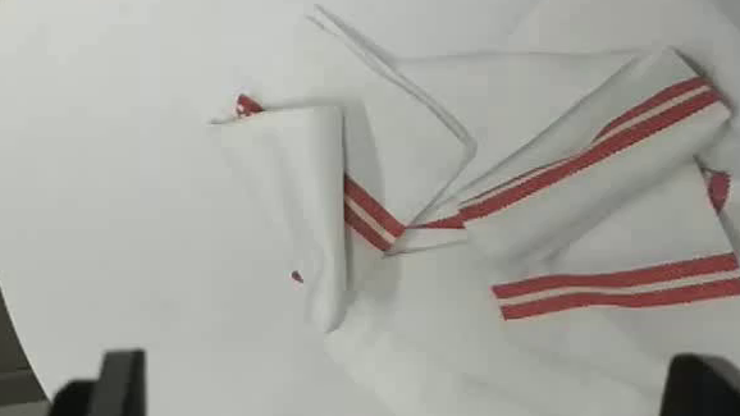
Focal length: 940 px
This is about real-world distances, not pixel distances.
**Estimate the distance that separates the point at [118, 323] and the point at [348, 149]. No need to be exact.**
26 cm

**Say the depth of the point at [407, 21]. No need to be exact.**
59 cm

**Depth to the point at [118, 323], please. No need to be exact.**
74 cm

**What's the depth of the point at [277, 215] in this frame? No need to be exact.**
63 cm

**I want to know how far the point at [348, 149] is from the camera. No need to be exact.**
61 cm

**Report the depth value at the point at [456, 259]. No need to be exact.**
62 cm

